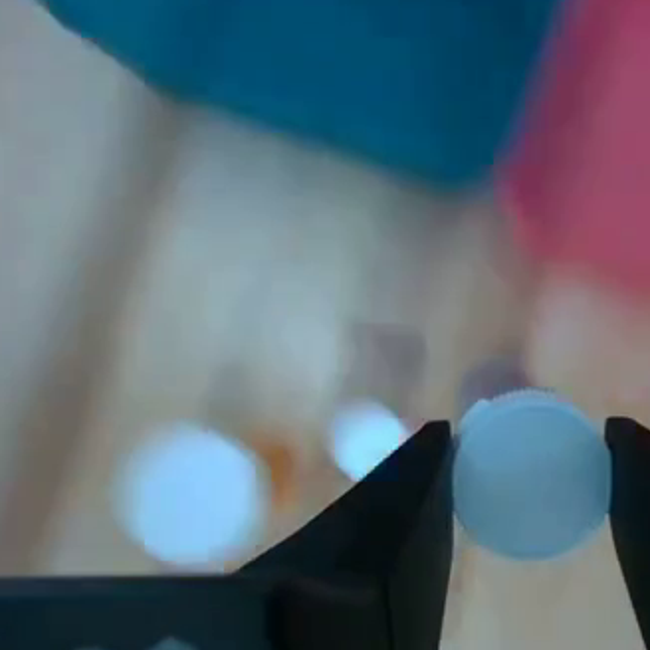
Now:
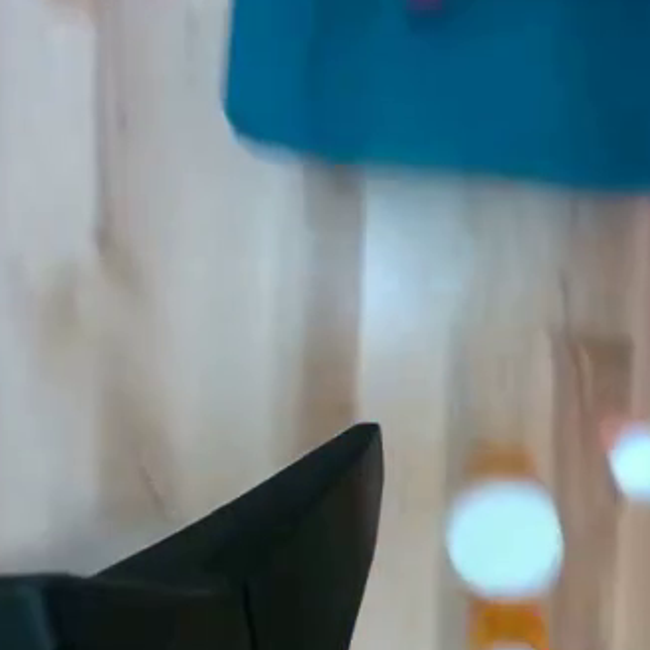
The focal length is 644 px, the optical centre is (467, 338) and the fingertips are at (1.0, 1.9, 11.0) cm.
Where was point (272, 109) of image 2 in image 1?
[107, 11]
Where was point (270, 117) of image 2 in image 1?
[104, 18]
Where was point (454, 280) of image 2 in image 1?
[263, 247]
